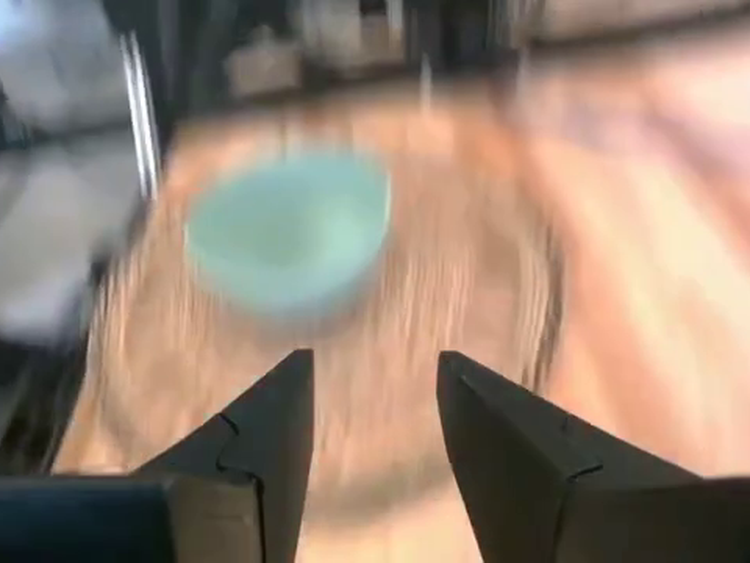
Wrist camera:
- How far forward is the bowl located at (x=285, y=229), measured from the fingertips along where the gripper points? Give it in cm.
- about 31.4 cm
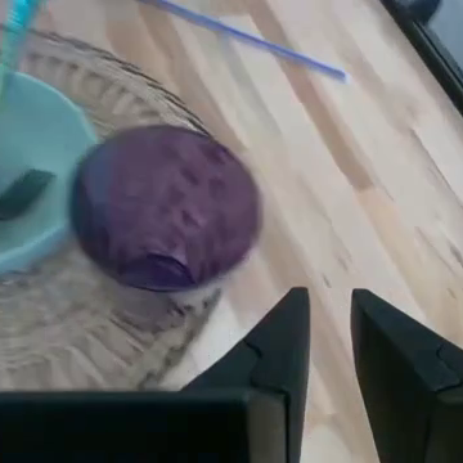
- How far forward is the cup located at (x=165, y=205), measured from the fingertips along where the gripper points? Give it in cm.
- about 9.9 cm
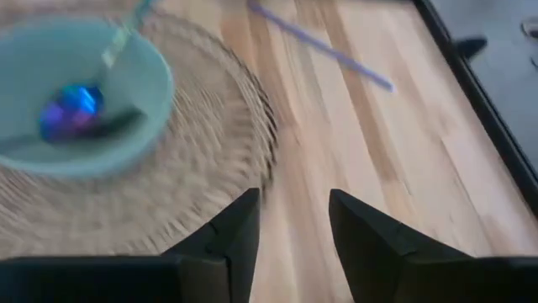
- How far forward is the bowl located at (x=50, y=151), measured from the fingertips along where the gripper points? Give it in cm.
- about 13.0 cm
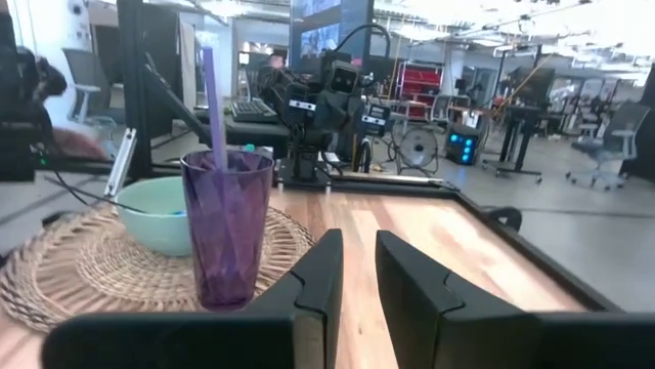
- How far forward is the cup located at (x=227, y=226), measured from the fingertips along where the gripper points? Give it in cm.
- about 18.9 cm
